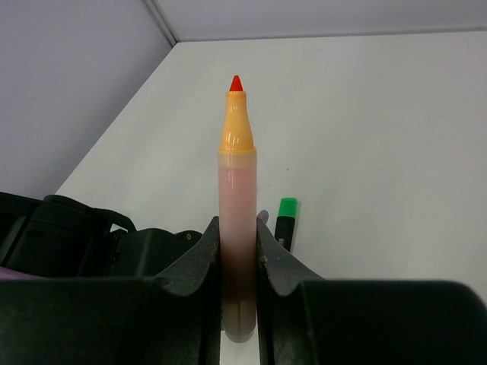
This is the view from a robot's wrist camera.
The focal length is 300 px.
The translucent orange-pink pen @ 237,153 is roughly 13 millimeters across.
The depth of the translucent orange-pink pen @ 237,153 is 100 millimeters.
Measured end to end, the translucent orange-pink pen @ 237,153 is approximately 103 millimeters.
